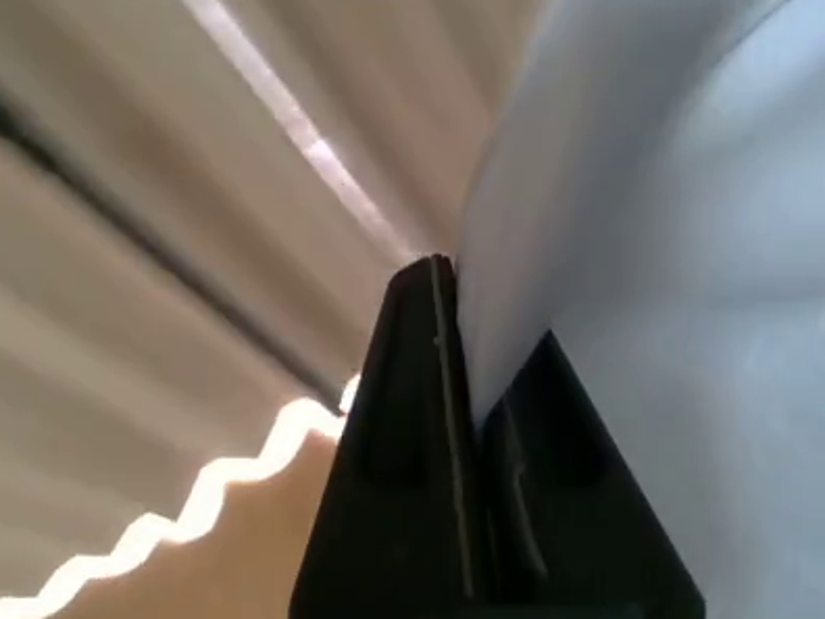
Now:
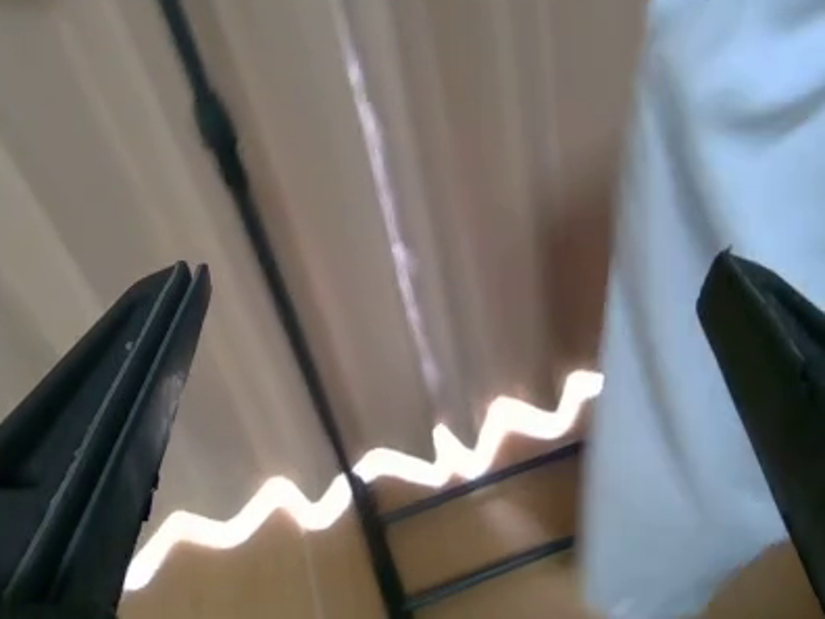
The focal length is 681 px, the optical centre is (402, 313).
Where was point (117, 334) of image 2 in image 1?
on the gripper
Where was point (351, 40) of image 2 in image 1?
out of view
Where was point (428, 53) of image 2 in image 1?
out of view
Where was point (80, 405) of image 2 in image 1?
on the gripper
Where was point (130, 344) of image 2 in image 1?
on the gripper
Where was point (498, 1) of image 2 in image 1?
out of view
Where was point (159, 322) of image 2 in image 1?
on the gripper
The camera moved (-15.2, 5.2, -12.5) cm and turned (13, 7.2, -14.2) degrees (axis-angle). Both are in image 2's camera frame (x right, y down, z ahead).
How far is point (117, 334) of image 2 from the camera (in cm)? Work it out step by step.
In image 1: it moves with the camera, so can't triangulate
Depth by eye ≈ 16.9 cm
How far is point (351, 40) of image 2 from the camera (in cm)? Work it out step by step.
In image 1: out of view, so can't triangulate
Depth by eye ≈ 79.6 cm
